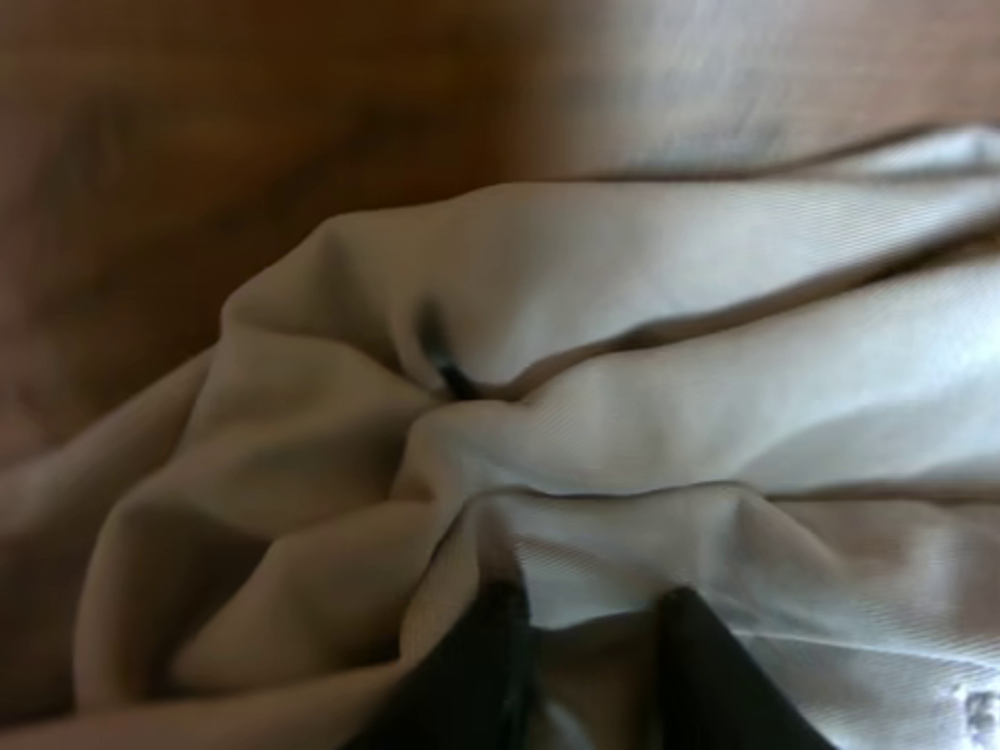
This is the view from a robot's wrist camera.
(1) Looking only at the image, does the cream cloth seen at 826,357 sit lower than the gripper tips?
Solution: no
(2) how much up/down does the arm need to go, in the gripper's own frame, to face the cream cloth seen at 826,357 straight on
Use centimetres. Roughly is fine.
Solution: up by 3
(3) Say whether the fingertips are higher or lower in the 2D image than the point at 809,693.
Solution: higher
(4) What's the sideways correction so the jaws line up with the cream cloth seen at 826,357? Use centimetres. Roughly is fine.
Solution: right by 3
